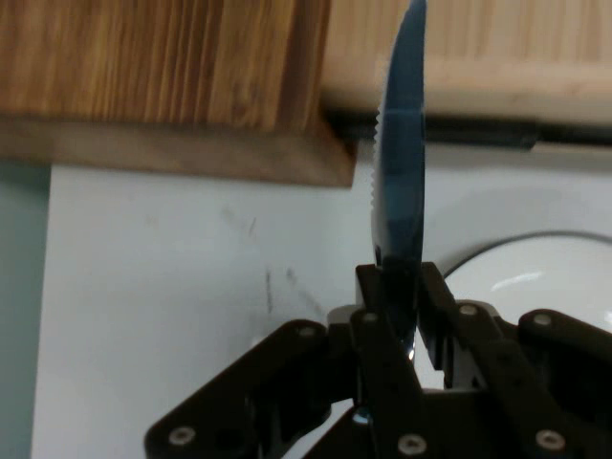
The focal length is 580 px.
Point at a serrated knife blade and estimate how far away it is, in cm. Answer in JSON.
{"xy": [401, 163], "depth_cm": 16.4}
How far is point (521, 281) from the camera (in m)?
0.349
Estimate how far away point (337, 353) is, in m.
0.141
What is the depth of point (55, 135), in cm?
33.6
